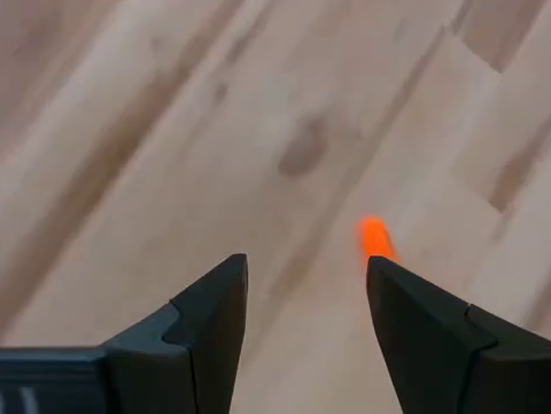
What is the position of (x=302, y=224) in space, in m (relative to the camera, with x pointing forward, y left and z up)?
(0.185, -0.013, -0.009)

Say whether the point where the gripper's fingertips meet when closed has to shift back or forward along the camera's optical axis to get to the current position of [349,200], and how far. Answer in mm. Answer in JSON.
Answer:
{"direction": "forward", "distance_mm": 80}

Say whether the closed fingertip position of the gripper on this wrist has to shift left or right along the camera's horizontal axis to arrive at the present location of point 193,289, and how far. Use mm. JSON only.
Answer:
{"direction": "left", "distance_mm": 29}

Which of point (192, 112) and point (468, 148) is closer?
point (192, 112)

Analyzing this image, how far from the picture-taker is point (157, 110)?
0.174 meters

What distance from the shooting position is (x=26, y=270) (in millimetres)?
164

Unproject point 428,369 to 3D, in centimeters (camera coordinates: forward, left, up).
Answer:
(7.2, -3.0, -3.2)

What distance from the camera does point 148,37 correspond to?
0.174 m

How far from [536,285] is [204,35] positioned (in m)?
0.223

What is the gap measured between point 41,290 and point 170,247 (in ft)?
0.192

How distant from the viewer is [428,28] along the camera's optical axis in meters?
0.197

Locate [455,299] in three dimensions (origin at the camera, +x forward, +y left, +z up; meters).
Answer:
(0.077, -0.038, -0.019)

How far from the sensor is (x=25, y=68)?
16.5 centimetres

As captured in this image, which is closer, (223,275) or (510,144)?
(223,275)

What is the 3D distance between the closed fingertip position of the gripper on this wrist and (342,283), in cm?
8.4

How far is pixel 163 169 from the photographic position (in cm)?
17.4

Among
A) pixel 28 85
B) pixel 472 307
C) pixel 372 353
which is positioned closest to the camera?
pixel 472 307

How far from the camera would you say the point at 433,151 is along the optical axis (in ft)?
0.645

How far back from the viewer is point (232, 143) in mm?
180

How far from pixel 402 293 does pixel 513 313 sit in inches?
6.48

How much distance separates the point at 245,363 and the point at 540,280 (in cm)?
17.0

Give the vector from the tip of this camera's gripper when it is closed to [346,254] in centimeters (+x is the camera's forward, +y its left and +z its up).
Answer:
(7.9, -2.4, -0.4)

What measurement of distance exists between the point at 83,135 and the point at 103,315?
82 mm

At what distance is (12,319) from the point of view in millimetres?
163

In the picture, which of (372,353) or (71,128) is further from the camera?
(372,353)

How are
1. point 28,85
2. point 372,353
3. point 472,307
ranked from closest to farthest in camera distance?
point 472,307
point 28,85
point 372,353

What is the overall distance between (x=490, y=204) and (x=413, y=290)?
15.0cm
